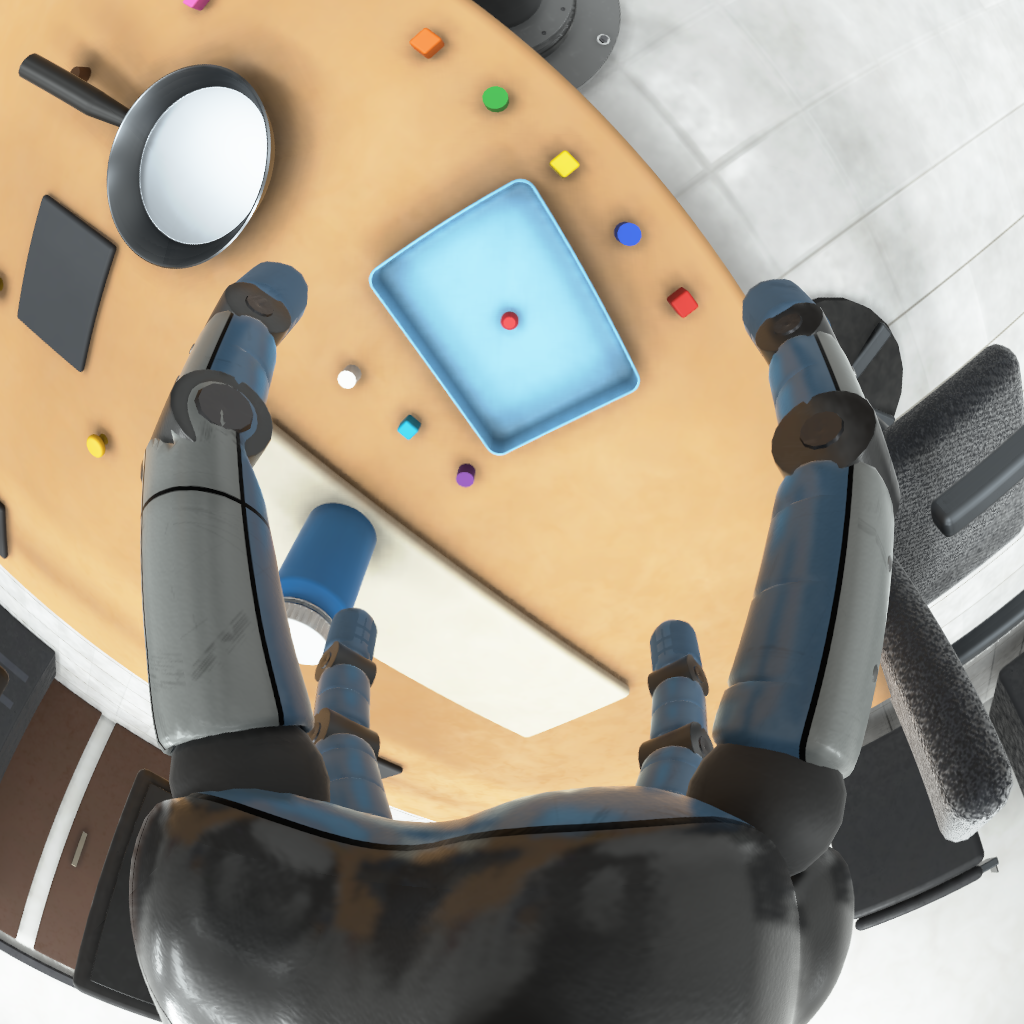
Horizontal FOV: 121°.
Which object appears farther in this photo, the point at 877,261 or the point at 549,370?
the point at 877,261

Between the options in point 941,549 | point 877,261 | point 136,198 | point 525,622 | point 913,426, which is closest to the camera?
point 136,198

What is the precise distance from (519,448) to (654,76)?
942 millimetres

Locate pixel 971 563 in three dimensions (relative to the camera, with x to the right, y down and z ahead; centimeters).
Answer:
(98.0, 11.0, 69.4)

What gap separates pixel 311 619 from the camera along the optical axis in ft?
0.996

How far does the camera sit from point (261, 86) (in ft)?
0.663

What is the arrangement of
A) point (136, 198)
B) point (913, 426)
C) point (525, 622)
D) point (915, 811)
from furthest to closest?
1. point (915, 811)
2. point (913, 426)
3. point (525, 622)
4. point (136, 198)

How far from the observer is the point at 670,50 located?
63.1cm

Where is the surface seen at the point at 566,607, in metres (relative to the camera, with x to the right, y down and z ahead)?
(0.056, 0.097, 0.484)

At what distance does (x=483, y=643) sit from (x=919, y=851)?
2.750 m

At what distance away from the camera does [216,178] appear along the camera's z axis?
9.31 inches

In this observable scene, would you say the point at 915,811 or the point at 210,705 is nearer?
the point at 210,705

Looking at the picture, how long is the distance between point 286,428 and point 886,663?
0.720 meters

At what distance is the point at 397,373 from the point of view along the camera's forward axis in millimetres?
338

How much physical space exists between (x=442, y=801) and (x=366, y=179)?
1.036m

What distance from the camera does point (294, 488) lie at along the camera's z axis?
38.2cm

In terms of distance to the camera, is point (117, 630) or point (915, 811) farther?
point (915, 811)

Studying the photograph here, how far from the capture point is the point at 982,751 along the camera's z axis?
283mm

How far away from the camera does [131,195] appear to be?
22.7 cm

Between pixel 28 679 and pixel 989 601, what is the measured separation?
5908 millimetres

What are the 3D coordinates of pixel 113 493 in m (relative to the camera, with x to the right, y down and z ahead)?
(-0.450, -0.021, 0.415)

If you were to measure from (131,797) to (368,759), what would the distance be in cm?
68.9

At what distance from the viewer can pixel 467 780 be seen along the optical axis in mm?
792
